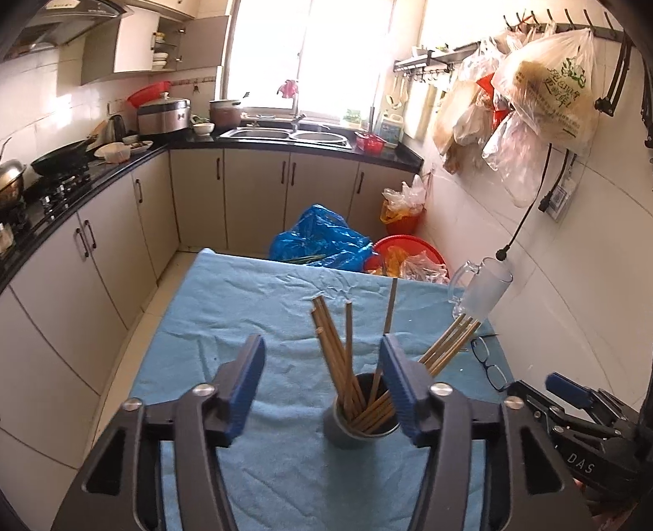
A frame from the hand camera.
> Please tell me the depth of the grey cup at column 358, row 436 as seen from the camera.
~23.3 cm
> I want to know how far the spot at column 104, row 300 is from the blue-clothed table at column 250, row 303.
~87.0 cm
> What depth would a depth sensor at the camera report for the blue-clothed table at column 250, row 303?
~46.2 cm
> Guess how far the spot at column 342, row 308 is from the lens.
~49.4 cm
> In this picture, how far from the camera is the spot at column 354, row 208?
~144.0 cm
> Depth to the spot at column 256, row 133, please.
~141.0 cm
> Which is at less depth: the spot at column 255, row 193 or the spot at column 104, row 300?
The spot at column 104, row 300
